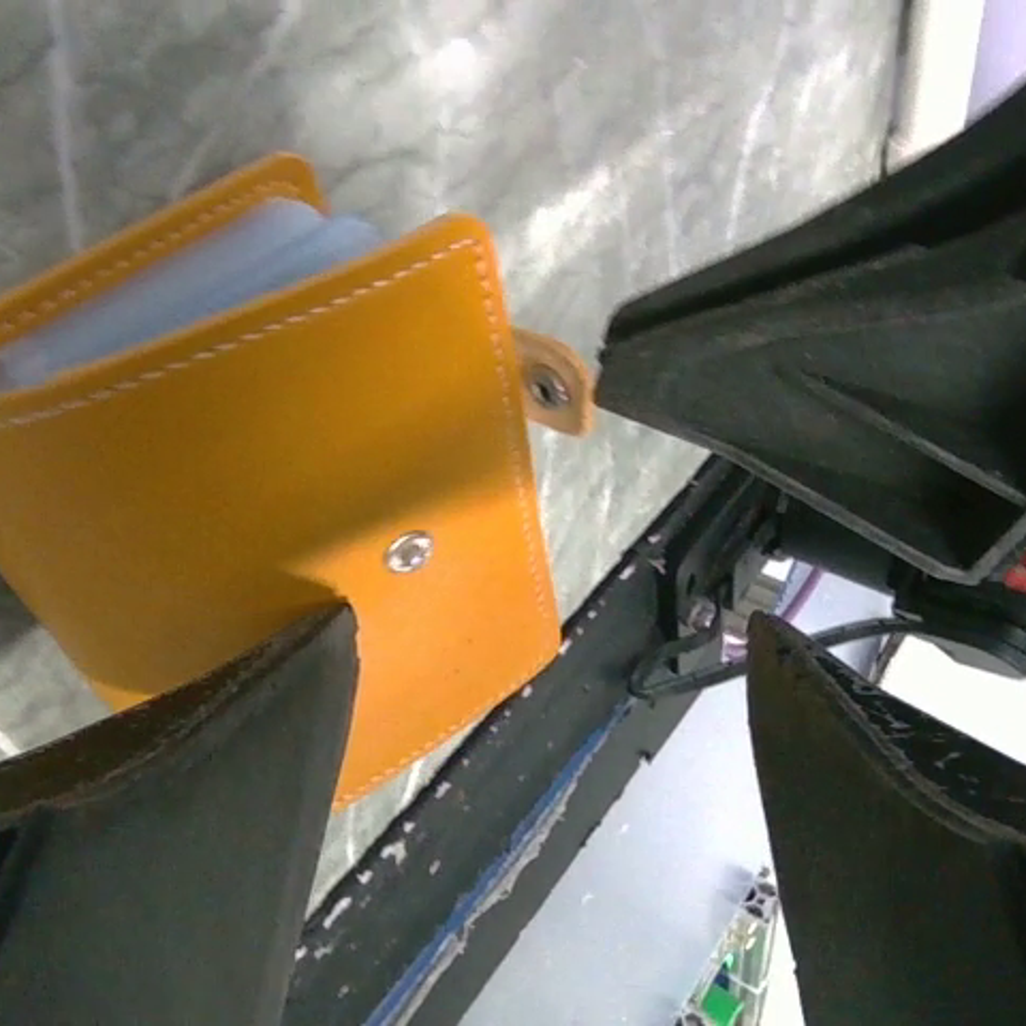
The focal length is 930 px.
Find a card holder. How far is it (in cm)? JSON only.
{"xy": [270, 464], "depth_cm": 12.6}
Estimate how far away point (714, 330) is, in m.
0.162
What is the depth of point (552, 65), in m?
0.200
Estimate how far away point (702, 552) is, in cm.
35.4
